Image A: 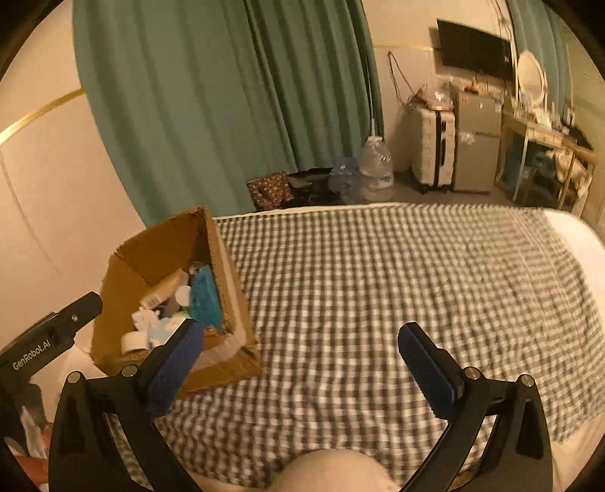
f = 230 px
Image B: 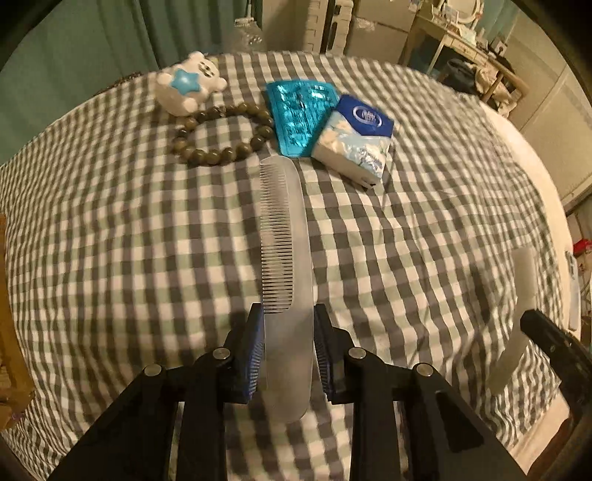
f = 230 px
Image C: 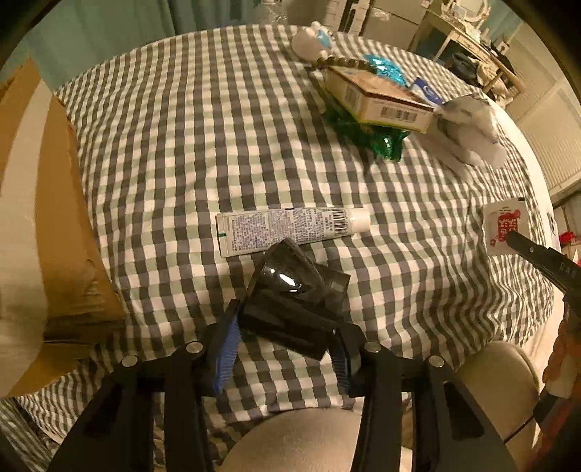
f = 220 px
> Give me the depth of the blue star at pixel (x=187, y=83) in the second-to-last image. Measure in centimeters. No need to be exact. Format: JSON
{"estimate_cm": 13}
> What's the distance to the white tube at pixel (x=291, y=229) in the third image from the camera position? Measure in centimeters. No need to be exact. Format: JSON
{"estimate_cm": 16}
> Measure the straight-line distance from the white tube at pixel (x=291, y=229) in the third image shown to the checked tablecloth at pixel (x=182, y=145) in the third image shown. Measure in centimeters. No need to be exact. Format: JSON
{"estimate_cm": 12}
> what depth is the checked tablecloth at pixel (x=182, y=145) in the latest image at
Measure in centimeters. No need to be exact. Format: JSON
{"estimate_cm": 16}
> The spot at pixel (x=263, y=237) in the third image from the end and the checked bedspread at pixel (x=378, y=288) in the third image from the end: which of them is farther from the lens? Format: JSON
{"estimate": "spot at pixel (x=263, y=237) in the third image from the end"}
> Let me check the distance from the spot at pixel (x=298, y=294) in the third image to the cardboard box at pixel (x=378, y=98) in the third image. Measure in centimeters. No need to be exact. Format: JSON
{"estimate_cm": 15}
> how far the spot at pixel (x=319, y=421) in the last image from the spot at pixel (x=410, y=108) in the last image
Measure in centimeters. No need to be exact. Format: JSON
{"estimate_cm": 24}
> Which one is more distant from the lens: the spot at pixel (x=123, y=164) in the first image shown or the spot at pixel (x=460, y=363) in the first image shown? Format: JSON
{"estimate": "spot at pixel (x=123, y=164) in the first image shown"}
